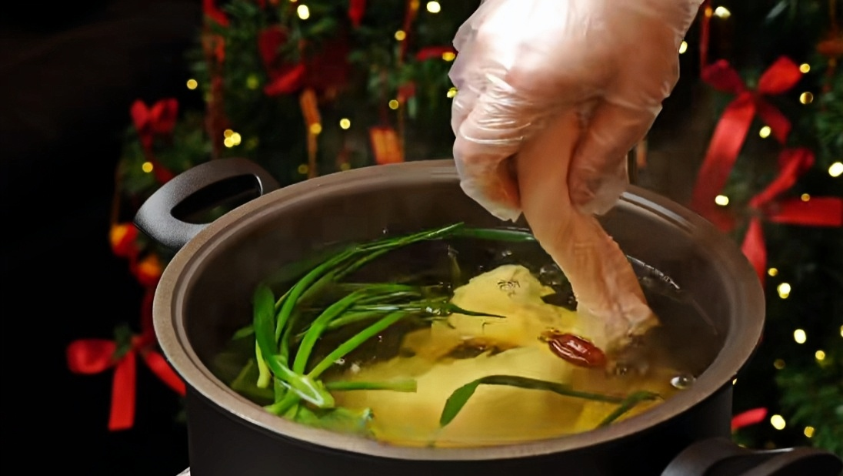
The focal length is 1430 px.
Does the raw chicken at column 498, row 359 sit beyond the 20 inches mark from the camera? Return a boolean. true
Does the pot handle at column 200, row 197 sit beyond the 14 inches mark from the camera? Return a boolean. true
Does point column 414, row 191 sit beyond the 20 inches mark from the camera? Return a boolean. true
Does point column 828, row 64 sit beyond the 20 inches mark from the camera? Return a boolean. true
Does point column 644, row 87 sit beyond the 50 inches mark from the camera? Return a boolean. false
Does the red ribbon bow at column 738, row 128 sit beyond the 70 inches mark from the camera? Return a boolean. false
